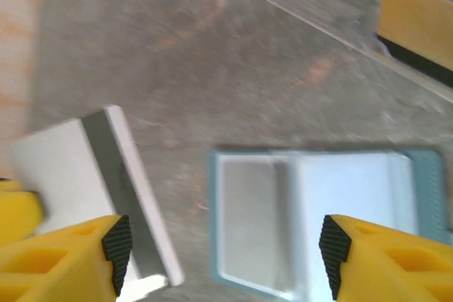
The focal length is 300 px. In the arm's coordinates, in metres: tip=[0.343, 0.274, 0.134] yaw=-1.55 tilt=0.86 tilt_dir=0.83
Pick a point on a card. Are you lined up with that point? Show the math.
Card: pixel (84, 165)
Where the gripper would land if lowered vertically: (344, 188)
Gap right in the picture ≈ -0.073 m
Gap up in the picture ≈ 0.018 m
Picture right, in the arm's axes = (cos(yaw), sin(yaw)) = (cos(-1.55), sin(-1.55)) = (0.021, -1.000)
Picture up, in the arm's axes = (-sin(yaw), cos(yaw)) = (1.000, 0.021)
Move = gap right * picture right + gap up * picture up = -0.073 * (0.021, -1.000) + 0.018 * (1.000, 0.021) = (0.016, 0.073) m
Goal = tip + move = (0.343, 0.274) + (0.016, 0.073) = (0.359, 0.347) m
Length of the move = sqrt(0.016^2 + 0.073^2) = 0.075 m
Lined up (within 0.02 m)? 0.075 >= 0.02, so no
